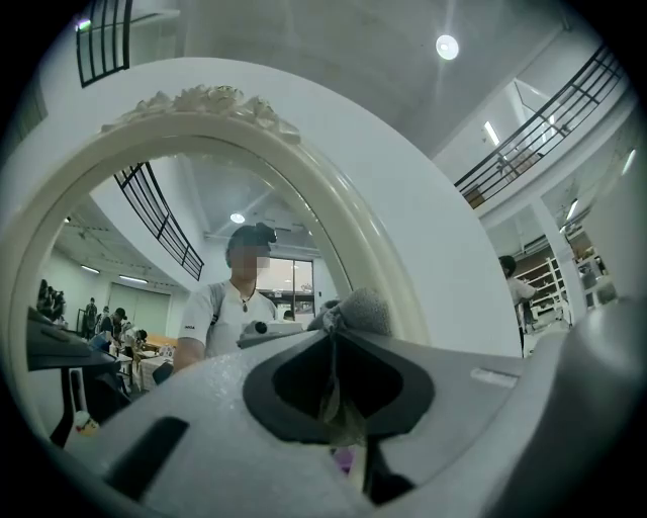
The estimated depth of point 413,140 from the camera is 326 cm.
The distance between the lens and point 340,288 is 16 cm.
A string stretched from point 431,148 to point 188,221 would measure 747 cm.
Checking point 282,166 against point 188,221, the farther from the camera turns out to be point 188,221.
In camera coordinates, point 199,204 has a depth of 388 cm.
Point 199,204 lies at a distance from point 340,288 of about 575 cm.
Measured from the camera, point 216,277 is 500 cm away.
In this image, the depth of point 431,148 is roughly 324 cm.
